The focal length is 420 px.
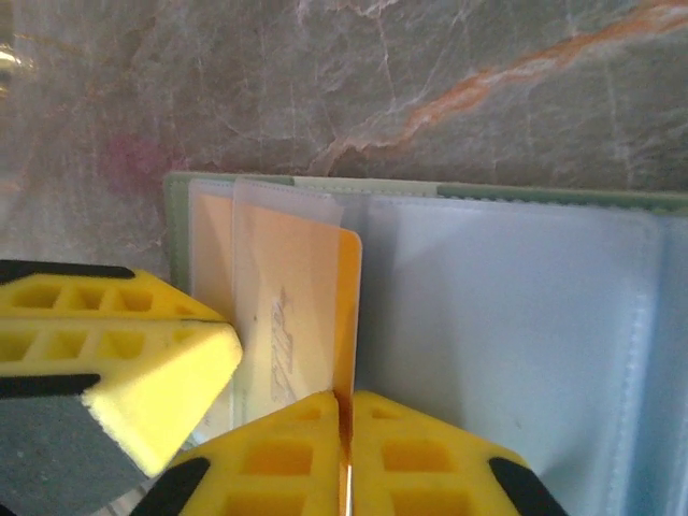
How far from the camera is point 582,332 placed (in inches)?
2.63

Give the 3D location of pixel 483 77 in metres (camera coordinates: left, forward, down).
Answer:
(-0.027, 0.084, -0.035)

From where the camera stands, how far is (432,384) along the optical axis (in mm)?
82

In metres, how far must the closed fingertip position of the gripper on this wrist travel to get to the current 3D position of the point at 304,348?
0.018

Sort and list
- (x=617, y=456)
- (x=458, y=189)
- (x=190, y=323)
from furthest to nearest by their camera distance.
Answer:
(x=190, y=323)
(x=458, y=189)
(x=617, y=456)

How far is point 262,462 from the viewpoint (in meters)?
0.070

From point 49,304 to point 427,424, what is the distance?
108 mm

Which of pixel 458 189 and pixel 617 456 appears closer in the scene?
pixel 617 456

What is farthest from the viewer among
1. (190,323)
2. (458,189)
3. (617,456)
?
(190,323)

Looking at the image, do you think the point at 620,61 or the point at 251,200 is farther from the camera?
the point at 251,200

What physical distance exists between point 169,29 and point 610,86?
15.3 cm

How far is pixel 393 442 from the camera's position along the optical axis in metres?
0.070

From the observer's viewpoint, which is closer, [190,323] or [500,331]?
[500,331]

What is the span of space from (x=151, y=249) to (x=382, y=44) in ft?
0.430

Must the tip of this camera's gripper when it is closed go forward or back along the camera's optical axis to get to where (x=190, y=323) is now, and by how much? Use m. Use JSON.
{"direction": "forward", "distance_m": 0.021}

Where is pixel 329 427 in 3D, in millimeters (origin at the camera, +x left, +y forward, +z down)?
(3, 73, 30)

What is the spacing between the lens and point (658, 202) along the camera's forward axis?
0.220ft

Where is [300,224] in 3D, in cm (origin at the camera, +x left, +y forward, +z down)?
(1.1, 10.0, -0.7)

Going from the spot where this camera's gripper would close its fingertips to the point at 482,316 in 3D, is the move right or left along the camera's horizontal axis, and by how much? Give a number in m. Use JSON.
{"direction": "right", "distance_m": 0.024}

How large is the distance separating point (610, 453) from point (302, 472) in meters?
0.050

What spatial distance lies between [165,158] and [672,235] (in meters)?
0.163

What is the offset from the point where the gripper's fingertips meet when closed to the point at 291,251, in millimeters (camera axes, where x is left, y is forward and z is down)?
(14, 9, -36)

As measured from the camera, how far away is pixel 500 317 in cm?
7.4

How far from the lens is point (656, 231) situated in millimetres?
61

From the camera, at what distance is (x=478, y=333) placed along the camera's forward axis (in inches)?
3.00

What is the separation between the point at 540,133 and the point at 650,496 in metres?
0.063

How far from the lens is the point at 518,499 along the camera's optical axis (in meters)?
0.054
